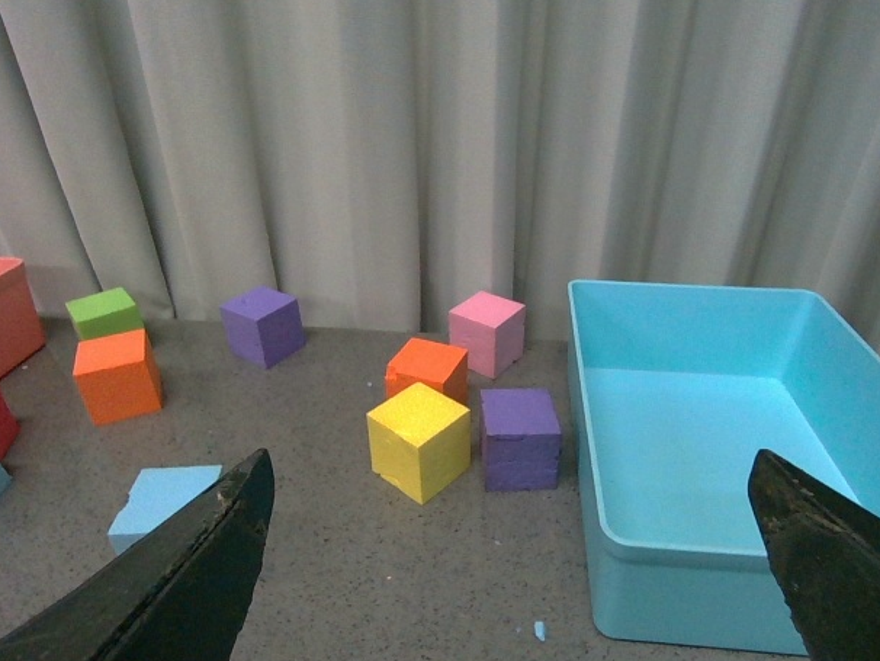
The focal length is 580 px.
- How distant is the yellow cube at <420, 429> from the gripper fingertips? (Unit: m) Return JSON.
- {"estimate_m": 0.346}
